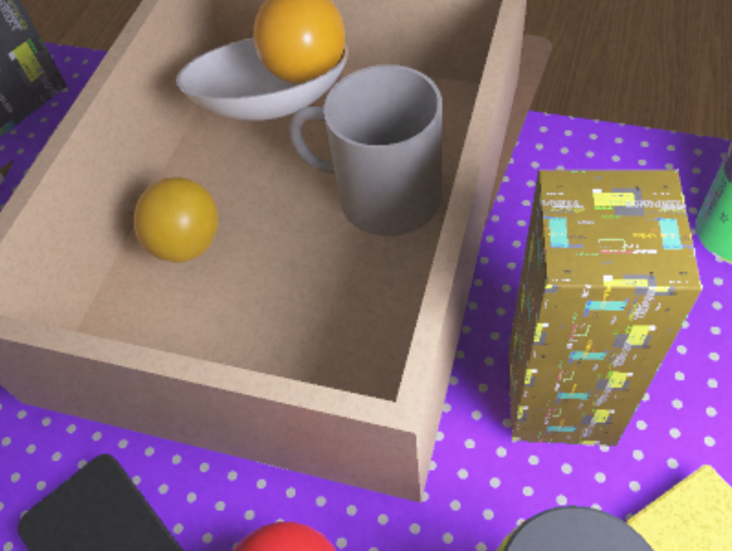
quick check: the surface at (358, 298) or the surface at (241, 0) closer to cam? The surface at (358, 298)
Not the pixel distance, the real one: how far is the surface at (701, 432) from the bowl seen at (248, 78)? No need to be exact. 17 in
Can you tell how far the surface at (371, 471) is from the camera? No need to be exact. 18 in
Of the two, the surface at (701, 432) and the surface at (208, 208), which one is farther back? The surface at (208, 208)
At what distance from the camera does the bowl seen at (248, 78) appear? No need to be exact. 24 in
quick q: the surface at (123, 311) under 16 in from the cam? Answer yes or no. No
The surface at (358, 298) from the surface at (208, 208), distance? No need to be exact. 5 in
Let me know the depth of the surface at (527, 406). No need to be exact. 17 in
